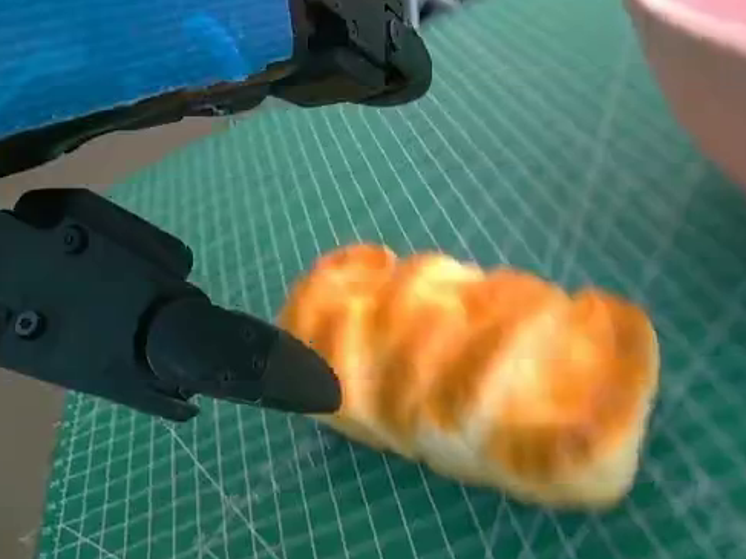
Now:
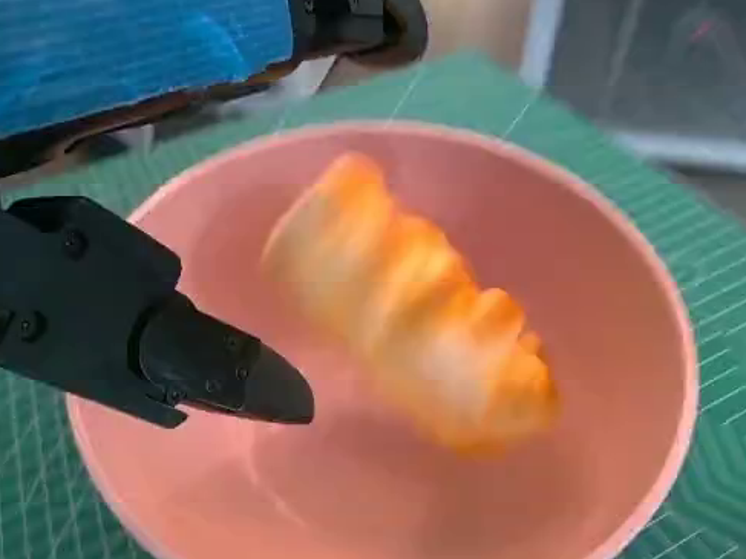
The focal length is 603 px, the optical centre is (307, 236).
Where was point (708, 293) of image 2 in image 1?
out of view
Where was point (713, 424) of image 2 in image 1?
out of view
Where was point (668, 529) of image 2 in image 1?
out of view
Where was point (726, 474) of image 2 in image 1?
out of view
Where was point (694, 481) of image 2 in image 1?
out of view
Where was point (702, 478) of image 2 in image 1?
out of view
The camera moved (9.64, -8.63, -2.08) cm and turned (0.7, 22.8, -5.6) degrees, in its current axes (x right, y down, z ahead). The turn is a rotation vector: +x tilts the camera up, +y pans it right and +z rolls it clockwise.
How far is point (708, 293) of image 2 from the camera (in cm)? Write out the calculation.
Match in image 1: out of view, so can't triangulate
Depth by eye ≈ 30.7 cm
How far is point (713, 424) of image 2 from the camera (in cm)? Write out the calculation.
Match in image 1: out of view, so can't triangulate
Depth by eye ≈ 25.5 cm
